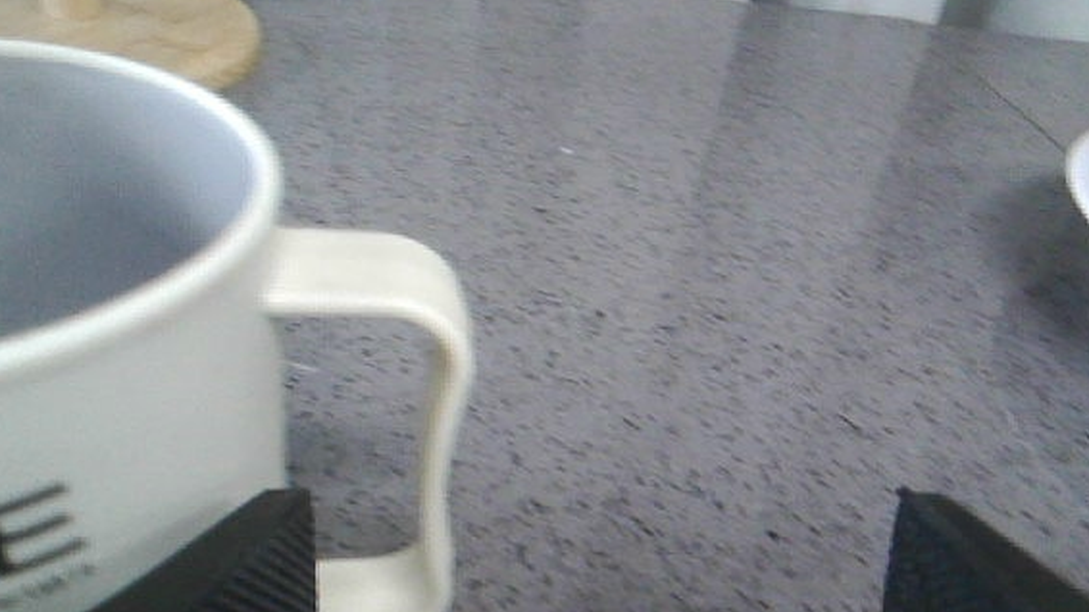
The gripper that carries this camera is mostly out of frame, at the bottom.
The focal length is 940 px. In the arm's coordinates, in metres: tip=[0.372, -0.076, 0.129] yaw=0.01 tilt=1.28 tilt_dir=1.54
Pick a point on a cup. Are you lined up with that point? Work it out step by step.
Cup: pixel (166, 228)
Going straight down, the gripper lands: below the picture
Offset right in the picture: about -0.072 m
Offset up in the picture: about 0.059 m
Picture right, in the arm's axes = (cos(yaw), sin(yaw)) = (cos(0.01), sin(0.01)) = (1.000, 0.010)
Picture up, in the arm's axes = (-sin(yaw), cos(yaw)) = (-0.010, 1.000)
Move = offset right * picture right + offset up * picture up = -0.072 * (1.000, 0.010) + 0.059 * (-0.010, 1.000) = (-0.073, 0.058) m
Target = tip + move = (0.372, -0.076) + (-0.073, 0.058) = (0.299, -0.018) m
Distance to move = sqrt((-0.073)^2 + 0.058^2) = 0.093 m
Lined up (within 0.02 m)? 0.093 >= 0.02, so no
